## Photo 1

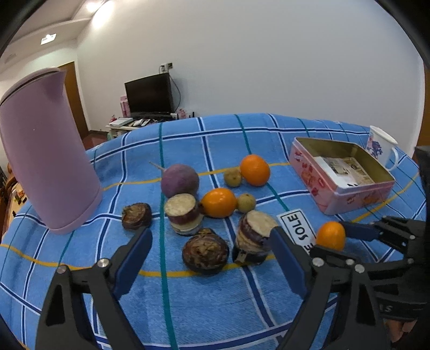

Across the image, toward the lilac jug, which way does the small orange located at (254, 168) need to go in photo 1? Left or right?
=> left
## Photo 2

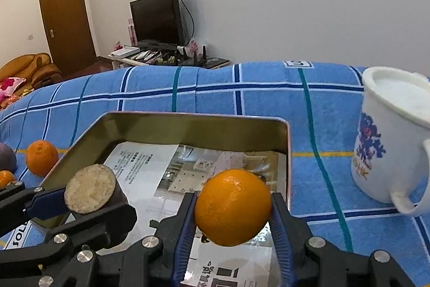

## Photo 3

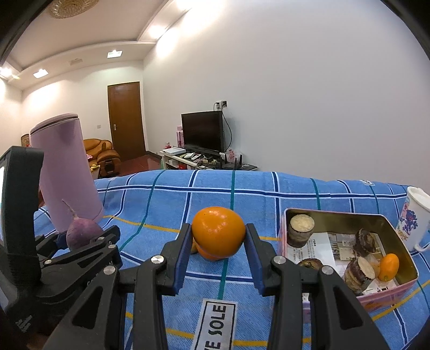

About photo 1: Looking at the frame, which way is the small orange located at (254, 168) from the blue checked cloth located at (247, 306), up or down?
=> up
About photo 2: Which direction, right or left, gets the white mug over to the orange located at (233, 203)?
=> left
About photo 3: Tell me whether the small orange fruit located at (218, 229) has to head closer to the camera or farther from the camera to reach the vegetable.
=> farther
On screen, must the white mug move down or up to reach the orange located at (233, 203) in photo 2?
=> down
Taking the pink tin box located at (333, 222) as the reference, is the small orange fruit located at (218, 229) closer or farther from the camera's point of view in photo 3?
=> closer
